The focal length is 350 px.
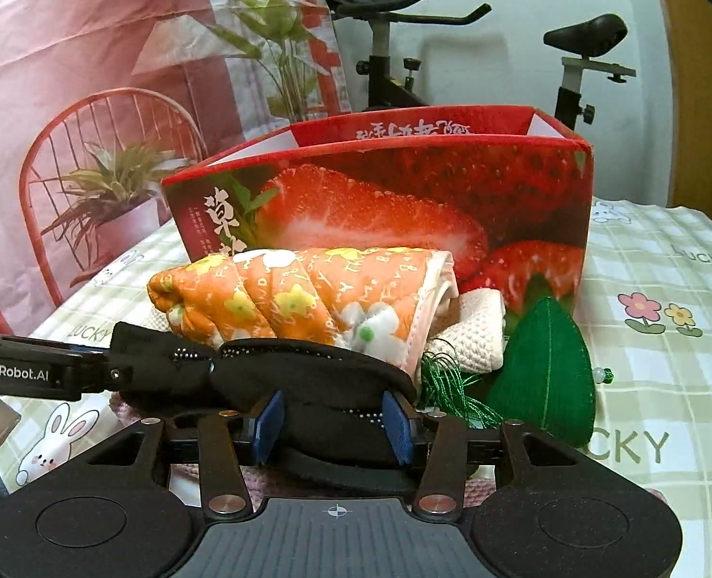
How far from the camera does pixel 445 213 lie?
192 mm

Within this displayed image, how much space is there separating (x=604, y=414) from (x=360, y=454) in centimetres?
13.9

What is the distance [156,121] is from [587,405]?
2.541 feet

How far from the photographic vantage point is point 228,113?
0.705 meters

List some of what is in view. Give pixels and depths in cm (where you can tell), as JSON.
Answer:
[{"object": "green felt leaf", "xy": [546, 369], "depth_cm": 13.6}, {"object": "exercise bike", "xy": [584, 53]}]

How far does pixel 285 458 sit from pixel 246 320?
0.086m

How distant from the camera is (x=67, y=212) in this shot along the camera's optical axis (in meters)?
0.479

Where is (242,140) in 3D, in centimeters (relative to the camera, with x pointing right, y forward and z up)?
(-25.8, 75.7, 35.1)

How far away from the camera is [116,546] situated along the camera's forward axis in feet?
0.114

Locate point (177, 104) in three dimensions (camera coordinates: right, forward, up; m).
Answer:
(-0.359, 0.601, 0.391)

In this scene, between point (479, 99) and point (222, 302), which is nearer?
point (222, 302)

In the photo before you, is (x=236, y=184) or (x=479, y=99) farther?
(x=479, y=99)

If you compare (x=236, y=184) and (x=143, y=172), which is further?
(x=143, y=172)

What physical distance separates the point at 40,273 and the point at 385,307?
0.645 meters

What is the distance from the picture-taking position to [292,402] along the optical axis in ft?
0.458

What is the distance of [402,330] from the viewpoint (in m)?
0.160

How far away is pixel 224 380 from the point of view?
0.498ft

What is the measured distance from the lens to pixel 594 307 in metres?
0.228
